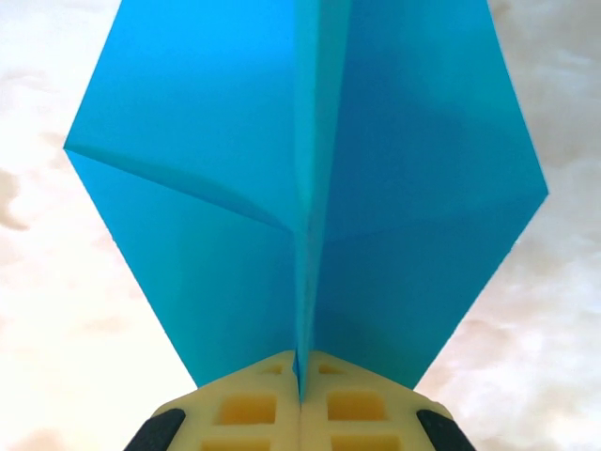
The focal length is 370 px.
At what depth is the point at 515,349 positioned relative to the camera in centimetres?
14.5

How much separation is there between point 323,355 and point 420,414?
2.9cm

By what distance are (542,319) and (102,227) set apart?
0.593 ft

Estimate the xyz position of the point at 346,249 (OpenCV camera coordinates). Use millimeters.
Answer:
(12, 5, 93)

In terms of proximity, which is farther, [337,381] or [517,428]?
[517,428]

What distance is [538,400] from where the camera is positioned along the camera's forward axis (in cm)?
14.6

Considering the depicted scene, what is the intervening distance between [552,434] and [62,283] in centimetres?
21.2

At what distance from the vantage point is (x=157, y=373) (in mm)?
158

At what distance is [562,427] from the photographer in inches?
5.75

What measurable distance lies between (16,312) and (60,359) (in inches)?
1.11

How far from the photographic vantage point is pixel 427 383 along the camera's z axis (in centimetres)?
14.9

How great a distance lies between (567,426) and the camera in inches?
5.74

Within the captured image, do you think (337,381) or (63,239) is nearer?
(337,381)

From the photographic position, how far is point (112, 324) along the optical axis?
157 mm

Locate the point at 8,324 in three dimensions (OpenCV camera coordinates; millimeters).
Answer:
(-129, 42, 161)

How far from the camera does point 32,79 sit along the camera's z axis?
0.489ft

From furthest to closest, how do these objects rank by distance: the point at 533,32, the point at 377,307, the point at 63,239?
the point at 63,239 → the point at 533,32 → the point at 377,307
